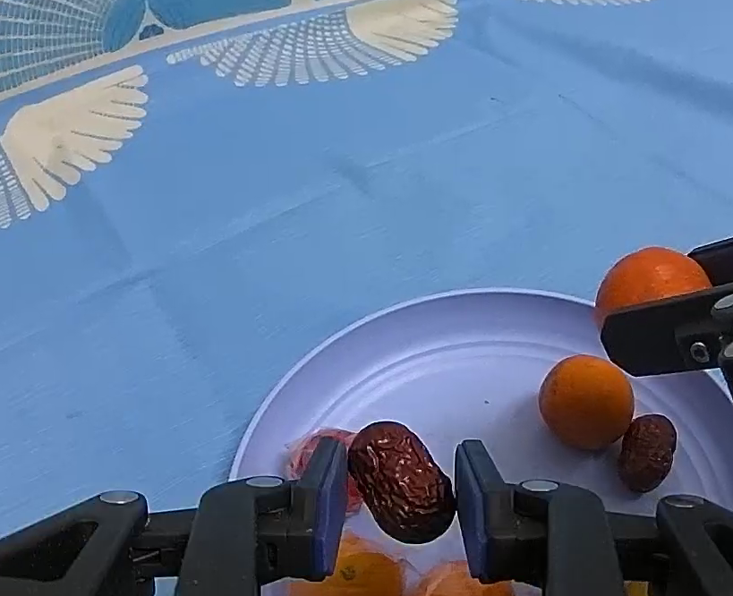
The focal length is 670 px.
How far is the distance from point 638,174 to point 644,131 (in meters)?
0.054

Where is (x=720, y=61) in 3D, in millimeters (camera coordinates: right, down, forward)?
(308, -208, 497)

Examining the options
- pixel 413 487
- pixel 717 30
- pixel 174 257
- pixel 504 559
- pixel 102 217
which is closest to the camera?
pixel 504 559

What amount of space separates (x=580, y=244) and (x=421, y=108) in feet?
0.562

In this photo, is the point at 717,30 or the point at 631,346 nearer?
the point at 631,346

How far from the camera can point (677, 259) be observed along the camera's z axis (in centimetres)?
17.4

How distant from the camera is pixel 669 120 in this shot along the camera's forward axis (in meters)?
0.435

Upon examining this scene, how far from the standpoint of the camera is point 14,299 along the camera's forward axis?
0.352 metres

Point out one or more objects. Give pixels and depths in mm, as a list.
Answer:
- dark red date (400, 493): 148 mm
- blue cloth (336, 196): 395 mm
- white plate (469, 338): 292 mm

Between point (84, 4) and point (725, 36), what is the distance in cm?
58.7

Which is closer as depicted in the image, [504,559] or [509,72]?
[504,559]

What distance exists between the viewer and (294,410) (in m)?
0.264

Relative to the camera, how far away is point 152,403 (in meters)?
0.298

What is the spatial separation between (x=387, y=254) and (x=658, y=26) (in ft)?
1.357

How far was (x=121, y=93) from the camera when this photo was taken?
493mm

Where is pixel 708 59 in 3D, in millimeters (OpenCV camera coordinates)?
(297, -210, 502)

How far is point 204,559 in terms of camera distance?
81mm

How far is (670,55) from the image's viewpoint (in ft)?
1.619
